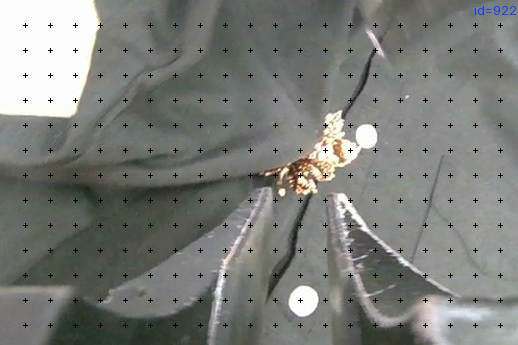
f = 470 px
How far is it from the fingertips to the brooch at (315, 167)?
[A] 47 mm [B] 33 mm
A
